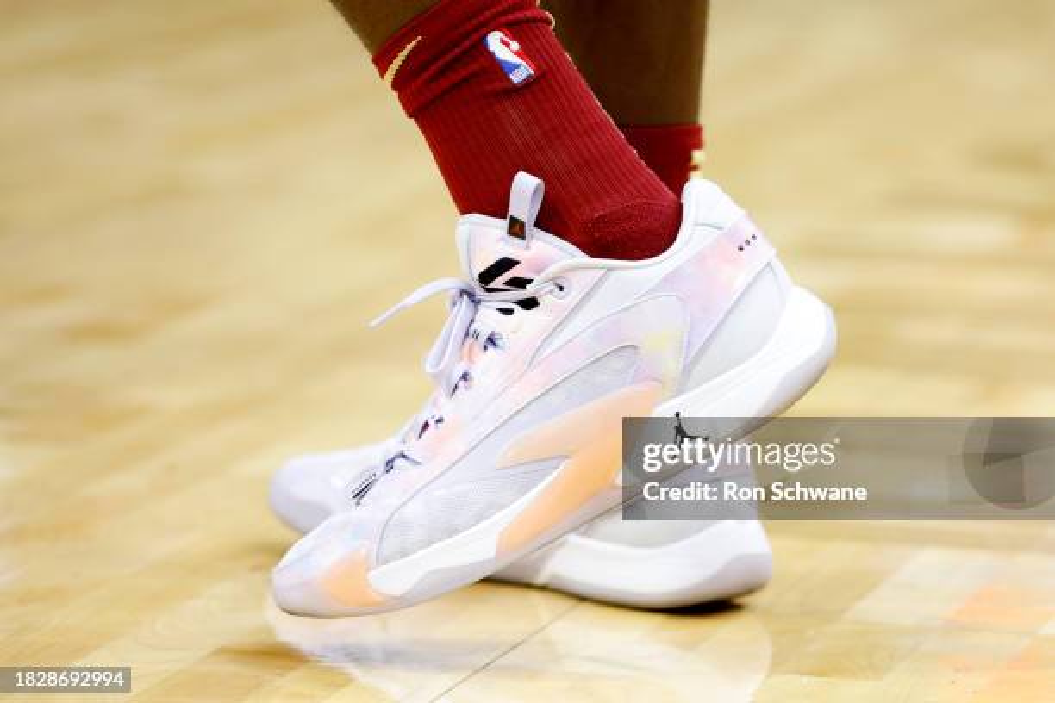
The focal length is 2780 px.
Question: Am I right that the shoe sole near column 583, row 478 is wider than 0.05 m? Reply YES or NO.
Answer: YES

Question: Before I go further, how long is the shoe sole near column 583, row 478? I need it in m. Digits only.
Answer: 0.30

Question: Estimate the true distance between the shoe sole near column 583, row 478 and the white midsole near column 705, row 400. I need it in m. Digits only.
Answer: 0.07

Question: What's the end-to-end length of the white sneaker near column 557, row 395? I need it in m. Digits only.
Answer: 0.31

